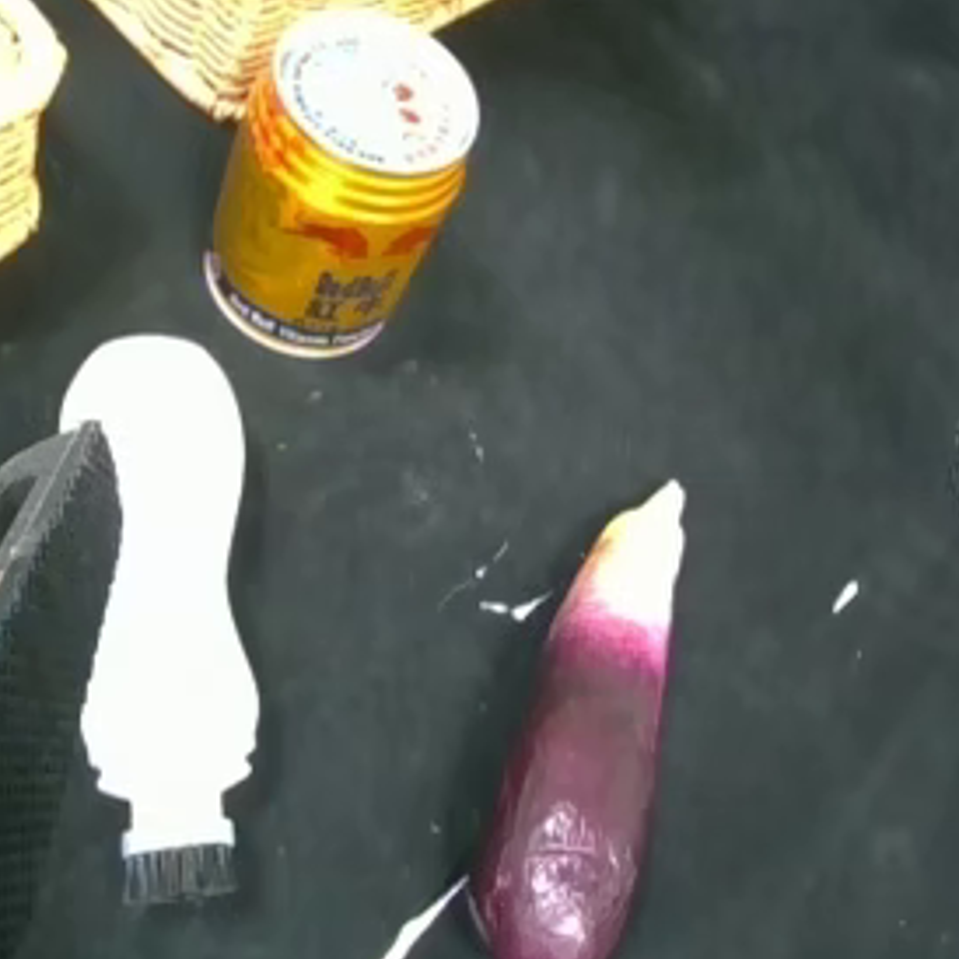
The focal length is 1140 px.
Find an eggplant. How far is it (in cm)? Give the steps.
Position in the image: (561, 855)
Opposite edges: (529, 717), (656, 757)
Apparent size = sqrt((656 - 529)**2 + (757 - 717)**2) = 133 px
Real size ~ 3.5 cm
Depth = focal length * real size / apparent size = 1140 * 3.5 / 133 = 30.0 cm
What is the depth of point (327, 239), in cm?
31.5
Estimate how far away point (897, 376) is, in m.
0.462
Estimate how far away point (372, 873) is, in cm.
29.5
